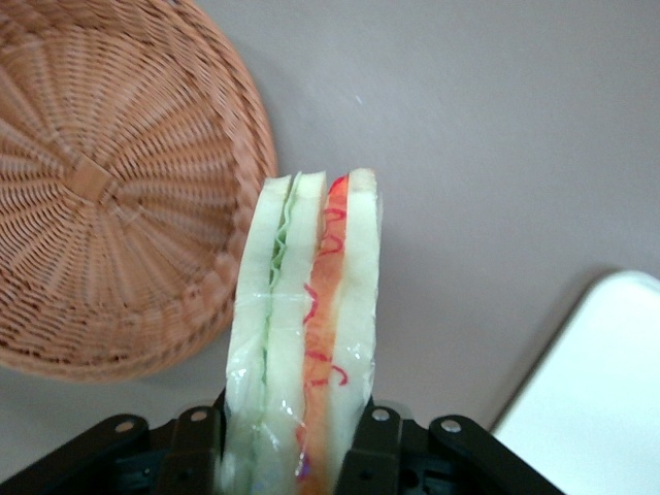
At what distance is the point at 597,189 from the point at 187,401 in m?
0.397

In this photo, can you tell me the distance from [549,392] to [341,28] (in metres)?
0.350

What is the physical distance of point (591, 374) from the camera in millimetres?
351

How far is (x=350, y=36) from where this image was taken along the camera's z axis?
11.65 inches

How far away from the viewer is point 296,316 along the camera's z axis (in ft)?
0.445

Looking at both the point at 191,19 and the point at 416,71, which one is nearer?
the point at 191,19

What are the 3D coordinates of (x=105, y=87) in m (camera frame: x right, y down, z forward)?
(-0.166, -0.121, 0.291)

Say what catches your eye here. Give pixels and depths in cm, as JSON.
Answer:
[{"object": "sandwich", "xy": [308, 331], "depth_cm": 13.3}]

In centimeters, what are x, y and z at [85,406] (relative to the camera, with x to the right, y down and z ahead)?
(-22.9, 14.2, 36.7)

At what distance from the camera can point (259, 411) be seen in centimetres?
12.2

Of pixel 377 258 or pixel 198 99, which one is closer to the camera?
pixel 377 258

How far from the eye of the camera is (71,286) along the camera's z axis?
328 mm

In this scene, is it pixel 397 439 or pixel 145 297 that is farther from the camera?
pixel 145 297

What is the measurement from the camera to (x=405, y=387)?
0.360 m

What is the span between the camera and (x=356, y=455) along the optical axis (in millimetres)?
91

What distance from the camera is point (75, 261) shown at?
322 mm

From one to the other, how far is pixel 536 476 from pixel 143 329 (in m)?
0.303

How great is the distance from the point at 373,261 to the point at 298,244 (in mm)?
29
